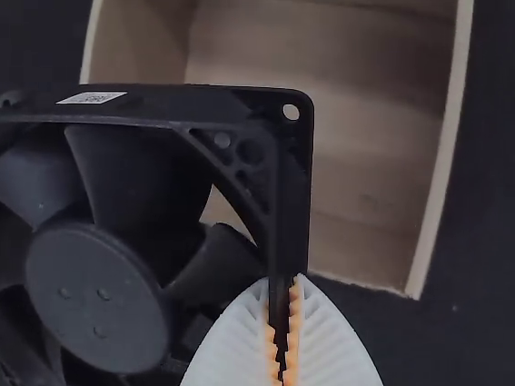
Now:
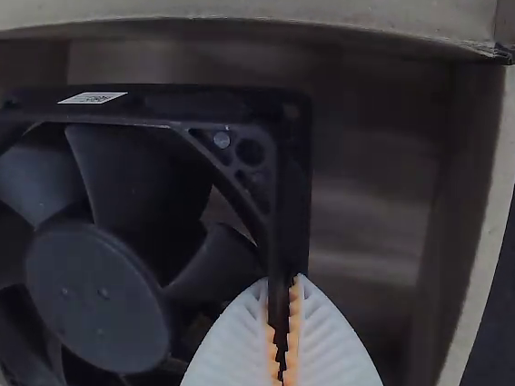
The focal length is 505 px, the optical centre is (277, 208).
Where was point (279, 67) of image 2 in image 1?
[347, 21]
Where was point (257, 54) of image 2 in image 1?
[333, 12]
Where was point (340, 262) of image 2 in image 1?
[380, 156]
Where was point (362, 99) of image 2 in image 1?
[401, 44]
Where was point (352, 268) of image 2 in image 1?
[389, 161]
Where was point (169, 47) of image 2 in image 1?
[272, 4]
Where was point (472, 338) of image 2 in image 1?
[455, 135]
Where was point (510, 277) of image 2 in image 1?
[504, 180]
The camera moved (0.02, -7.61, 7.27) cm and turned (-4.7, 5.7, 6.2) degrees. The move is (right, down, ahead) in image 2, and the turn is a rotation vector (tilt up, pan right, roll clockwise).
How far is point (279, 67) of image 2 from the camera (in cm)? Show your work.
Same point in image 1: (347, 21)
Lens distortion: too large to triangulate
Depth by eye: about 18.3 cm
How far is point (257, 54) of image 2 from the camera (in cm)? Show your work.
Same point in image 1: (333, 12)
Lens distortion: too large to triangulate
Depth by eye: about 18.4 cm
